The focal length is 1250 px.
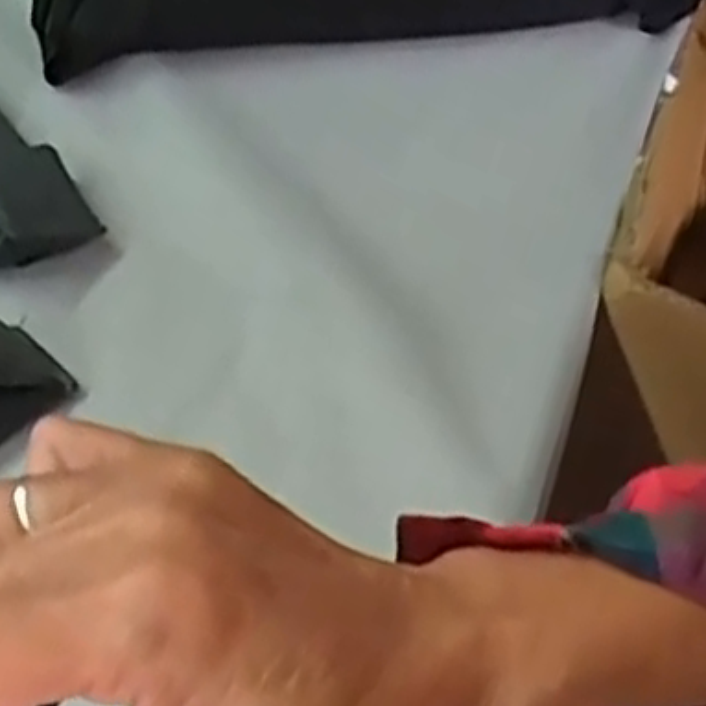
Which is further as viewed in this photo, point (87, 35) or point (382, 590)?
point (87, 35)

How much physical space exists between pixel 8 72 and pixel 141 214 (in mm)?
112

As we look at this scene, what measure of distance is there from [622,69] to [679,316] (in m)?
0.146

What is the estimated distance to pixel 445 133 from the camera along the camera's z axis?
57.5 cm

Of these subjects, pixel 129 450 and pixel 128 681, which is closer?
pixel 128 681

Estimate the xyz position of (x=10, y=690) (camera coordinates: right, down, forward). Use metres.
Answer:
(-0.061, 0.060, 0.222)

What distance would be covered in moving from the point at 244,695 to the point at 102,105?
407mm

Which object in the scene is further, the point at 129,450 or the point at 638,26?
the point at 638,26

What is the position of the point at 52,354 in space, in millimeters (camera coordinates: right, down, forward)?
(-124, 1, 521)

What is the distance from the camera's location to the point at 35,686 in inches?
8.77

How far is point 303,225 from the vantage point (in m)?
0.549

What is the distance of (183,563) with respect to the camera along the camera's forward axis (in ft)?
0.764

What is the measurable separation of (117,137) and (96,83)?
1.33 inches

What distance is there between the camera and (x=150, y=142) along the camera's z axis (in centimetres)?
57.5

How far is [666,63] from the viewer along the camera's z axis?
1.959ft

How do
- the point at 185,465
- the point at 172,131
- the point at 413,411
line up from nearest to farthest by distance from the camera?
the point at 185,465 → the point at 413,411 → the point at 172,131

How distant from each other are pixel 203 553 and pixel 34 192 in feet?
1.076

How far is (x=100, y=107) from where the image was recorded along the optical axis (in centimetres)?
58.5

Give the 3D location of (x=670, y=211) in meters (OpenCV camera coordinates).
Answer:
(0.269, -0.120, 1.059)

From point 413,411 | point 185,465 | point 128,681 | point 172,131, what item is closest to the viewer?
point 128,681

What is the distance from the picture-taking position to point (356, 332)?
20.24 inches

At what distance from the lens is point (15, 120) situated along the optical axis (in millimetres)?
589

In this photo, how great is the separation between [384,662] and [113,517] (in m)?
0.061
